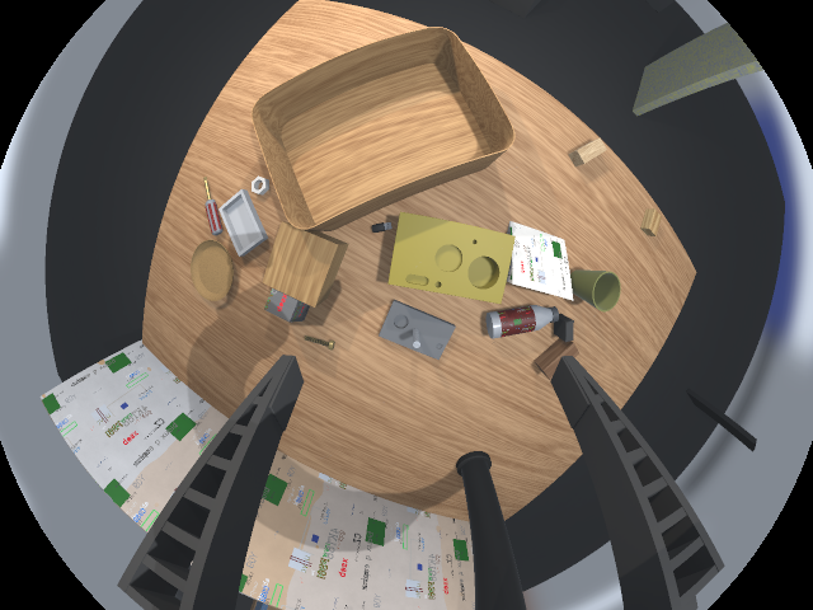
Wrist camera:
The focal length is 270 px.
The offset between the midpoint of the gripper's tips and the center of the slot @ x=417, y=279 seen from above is 1.7 centimeters.
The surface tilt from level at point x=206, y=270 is 0°.
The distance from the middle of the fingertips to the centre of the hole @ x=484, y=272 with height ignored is 10.9 centimeters.
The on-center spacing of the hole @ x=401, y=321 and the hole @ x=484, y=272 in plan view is 16.3 centimeters.
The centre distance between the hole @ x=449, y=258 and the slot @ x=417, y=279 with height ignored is 5.9 centimeters.
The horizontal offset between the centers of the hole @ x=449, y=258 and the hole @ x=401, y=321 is 14.0 centimeters.
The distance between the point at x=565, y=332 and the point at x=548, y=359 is 7.0 centimeters.
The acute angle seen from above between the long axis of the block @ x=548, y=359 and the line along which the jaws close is 42°.
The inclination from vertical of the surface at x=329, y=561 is 0°.
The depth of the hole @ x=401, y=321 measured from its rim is 0.9 centimeters.
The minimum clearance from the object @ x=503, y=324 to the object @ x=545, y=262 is 2.5 centimeters.
